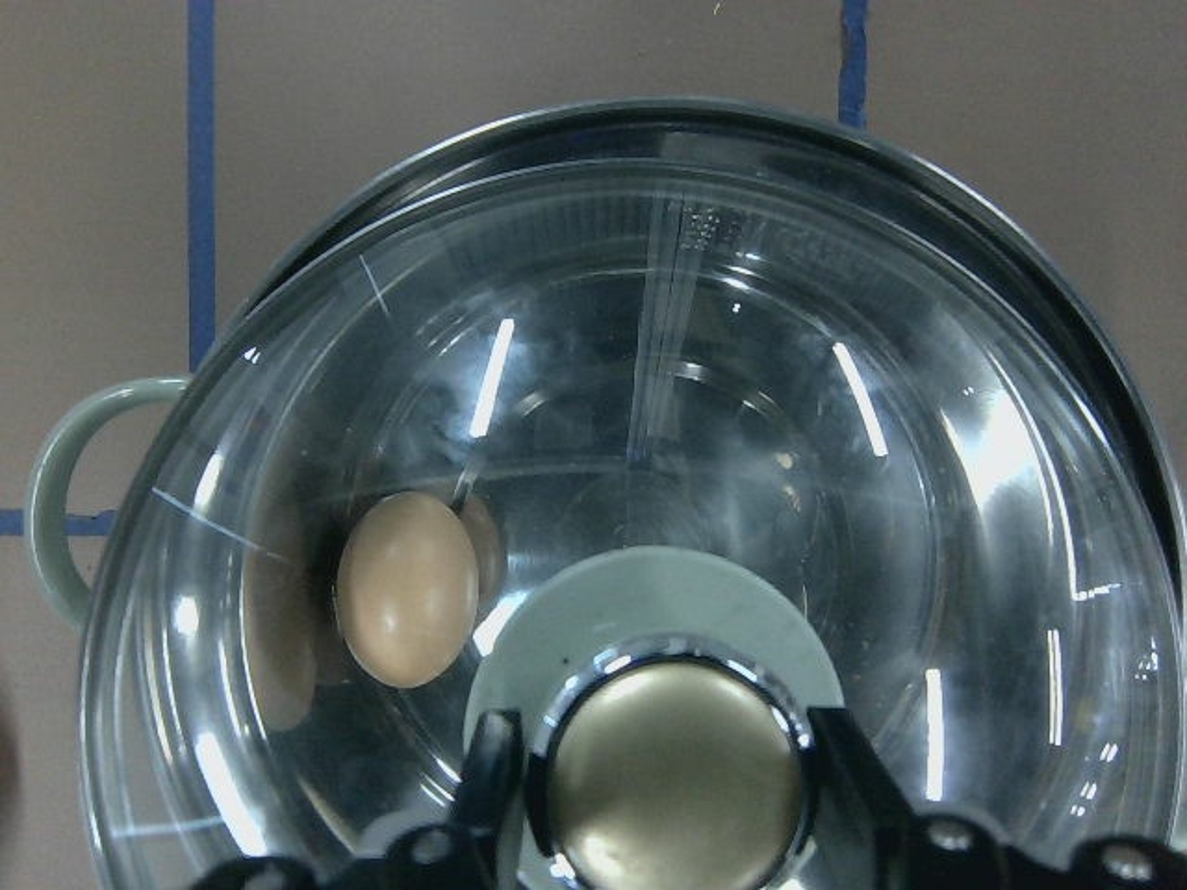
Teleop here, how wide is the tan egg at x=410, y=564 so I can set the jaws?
roughly 0.04 metres
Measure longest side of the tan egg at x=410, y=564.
roughly 0.06 metres
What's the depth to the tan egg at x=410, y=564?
roughly 0.25 metres
